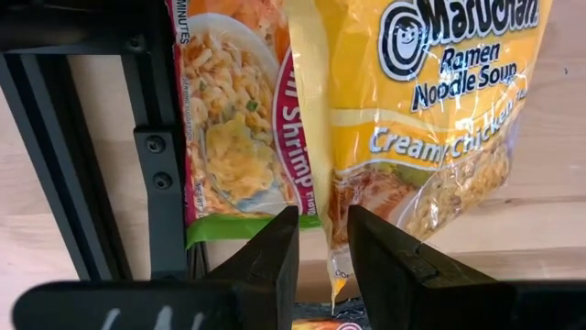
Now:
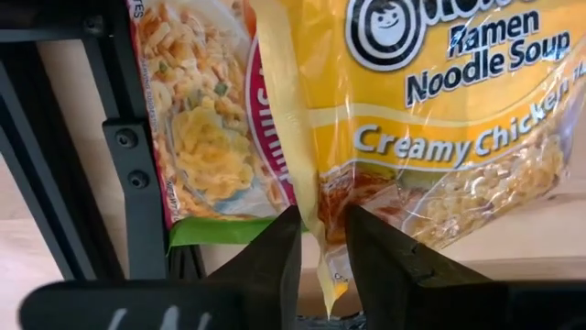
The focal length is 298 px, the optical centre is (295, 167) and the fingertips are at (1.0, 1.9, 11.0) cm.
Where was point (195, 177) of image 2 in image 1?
[222, 180]
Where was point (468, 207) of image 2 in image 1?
[444, 202]
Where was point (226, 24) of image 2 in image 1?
[260, 52]
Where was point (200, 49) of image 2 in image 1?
[237, 72]
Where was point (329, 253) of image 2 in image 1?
[334, 250]
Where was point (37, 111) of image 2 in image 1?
[65, 114]
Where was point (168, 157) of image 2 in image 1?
[200, 162]
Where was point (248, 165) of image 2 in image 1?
[269, 170]
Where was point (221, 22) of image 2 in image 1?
[255, 50]
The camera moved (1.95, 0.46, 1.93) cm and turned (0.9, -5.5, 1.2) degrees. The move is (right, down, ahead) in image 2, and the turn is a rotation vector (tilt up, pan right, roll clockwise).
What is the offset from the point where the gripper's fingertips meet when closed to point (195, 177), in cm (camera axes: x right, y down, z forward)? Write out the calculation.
Match in image 1: (222, 180)
Lens distortion: small
With the camera's turn undone = (222, 180) rotated by (-0.9, 5.5, -1.2) degrees = (252, 186)
Parallax in x = 252 − 195 = 57 px
Pixels from centre = 252 − 295 = -43 px
Depth = (focal length × move right − pixels from centre × move ahead) ÷ parallax = (298 × 1.95 − (-43) × 1.93) ÷ 57 = (581.1 − (-82.99)) ÷ 57 = 664.09 ÷ 57 = 11.7 cm
Right of the camera = (x − centre x) × depth ÷ focal length = (195 − 295) × 11.7 ÷ 298 = -3.9 cm
Down from the camera = (y − centre y) × depth ÷ focal length = (177 − 167) × 11.7 ÷ 298 = 0.4 cm
Offset = (right, down, depth) − fingertips = (-3.9, 0.4, 11.7) − (1.0, 1.9, 11.0) = (-4.9, -1.5, 0.7) cm
Between the fingers? maybe
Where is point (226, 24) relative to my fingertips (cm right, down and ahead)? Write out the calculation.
Match in image 1: (260, 52)
Lens distortion: small
With the camera's turn undone = (260, 52) rotated by (-0.9, 5.5, -1.2) degrees = (287, 59)
Parallax in x = 287 − 226 = 61 px
Pixels from centre = 287 − 295 = -8 px
Depth = (focal length × move right − pixels from centre × move ahead) ÷ parallax = (298 × 1.95 − (-8) × 1.93) ÷ 61 = (581.1 − (-15.44)) ÷ 61 = 596.54 ÷ 61 = 9.8 cm
Right of the camera = (x − centre x) × depth ÷ focal length = (226 − 295) × 9.8 ÷ 298 = -2.3 cm
Down from the camera = (y − centre y) × depth ÷ focal length = (24 − 167) × 9.8 ÷ 298 = -4.7 cm
Offset = (right, down, depth) − fingertips = (-2.3, -4.7, 9.8) − (1.0, 1.9, 11.0) = (-3.3, -6.6, -1.2) cm
Between the fingers? no
